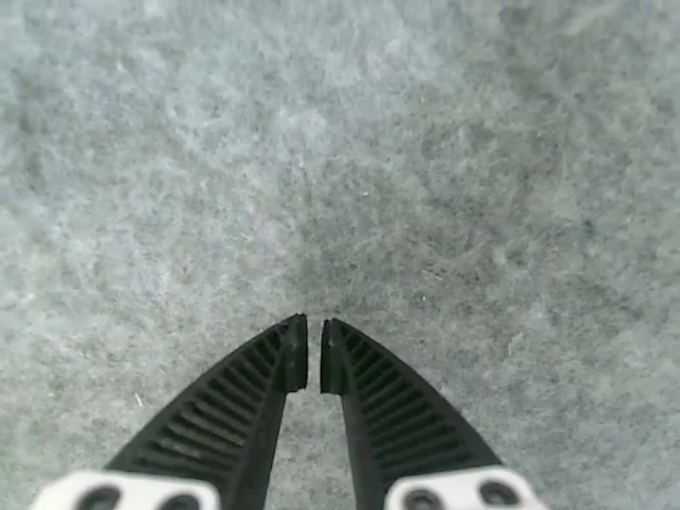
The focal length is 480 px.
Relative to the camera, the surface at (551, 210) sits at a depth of 0.127m.
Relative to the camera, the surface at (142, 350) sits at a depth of 0.132m.
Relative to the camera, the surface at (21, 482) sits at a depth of 0.140m.
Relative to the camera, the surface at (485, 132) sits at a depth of 0.122m.
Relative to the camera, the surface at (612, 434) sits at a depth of 0.142m.
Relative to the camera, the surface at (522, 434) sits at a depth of 0.141m.
